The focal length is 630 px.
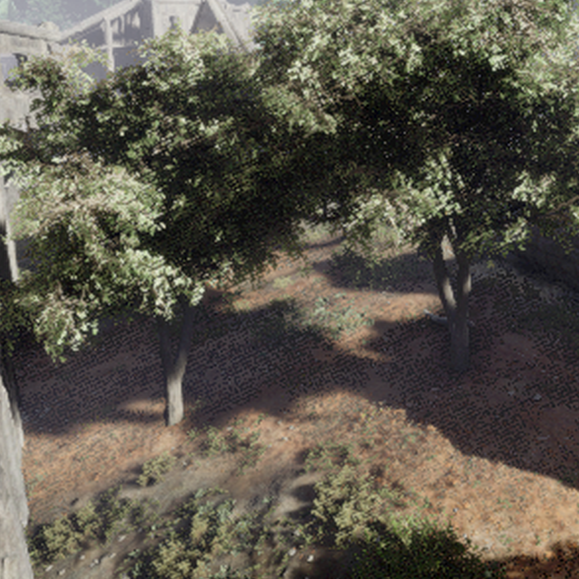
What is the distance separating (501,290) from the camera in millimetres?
15751

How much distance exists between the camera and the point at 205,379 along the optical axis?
15.4 metres

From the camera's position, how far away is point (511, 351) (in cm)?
1328

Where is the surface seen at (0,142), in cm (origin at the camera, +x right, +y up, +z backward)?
(-450, 243, -1058)

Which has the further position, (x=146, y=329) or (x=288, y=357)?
(x=146, y=329)

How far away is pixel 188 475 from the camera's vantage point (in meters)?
12.4

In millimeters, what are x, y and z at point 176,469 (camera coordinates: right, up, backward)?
(-1946, -3171, -12716)

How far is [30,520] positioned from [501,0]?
1158 cm

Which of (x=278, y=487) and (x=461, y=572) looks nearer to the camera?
(x=461, y=572)

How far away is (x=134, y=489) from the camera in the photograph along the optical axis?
41.4 feet

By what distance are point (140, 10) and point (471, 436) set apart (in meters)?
35.8

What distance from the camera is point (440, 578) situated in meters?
8.84

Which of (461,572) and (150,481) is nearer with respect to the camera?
(461,572)

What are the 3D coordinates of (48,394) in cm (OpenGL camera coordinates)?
(-567, -235, -1698)

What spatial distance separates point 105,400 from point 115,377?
44.3 inches

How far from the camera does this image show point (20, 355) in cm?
1937

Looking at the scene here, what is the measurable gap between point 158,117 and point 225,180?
5.07ft

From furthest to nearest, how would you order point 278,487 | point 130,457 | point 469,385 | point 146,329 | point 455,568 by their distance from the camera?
point 146,329 → point 130,457 → point 469,385 → point 278,487 → point 455,568

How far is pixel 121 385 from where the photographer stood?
16321mm

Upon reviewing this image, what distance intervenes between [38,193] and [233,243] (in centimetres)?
338

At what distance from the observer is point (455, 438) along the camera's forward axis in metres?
11.1

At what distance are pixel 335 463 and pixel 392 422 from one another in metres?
1.32

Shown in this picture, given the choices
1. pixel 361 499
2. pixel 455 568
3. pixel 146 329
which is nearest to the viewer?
pixel 455 568
